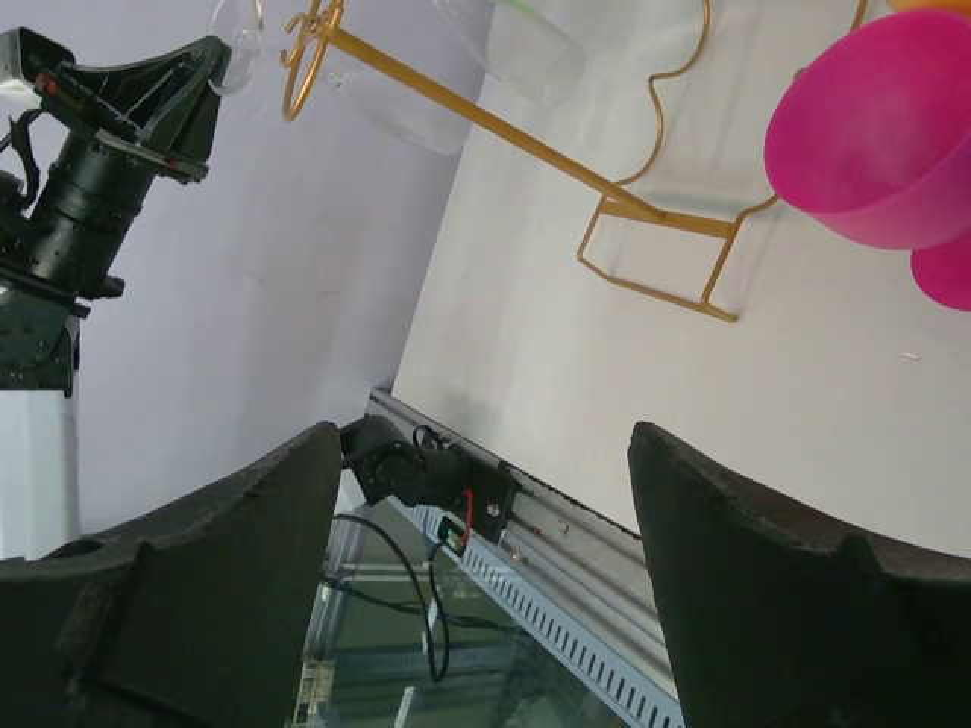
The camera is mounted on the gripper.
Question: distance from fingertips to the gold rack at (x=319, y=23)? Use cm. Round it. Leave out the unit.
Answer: 28

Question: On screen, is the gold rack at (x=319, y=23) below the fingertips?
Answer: no

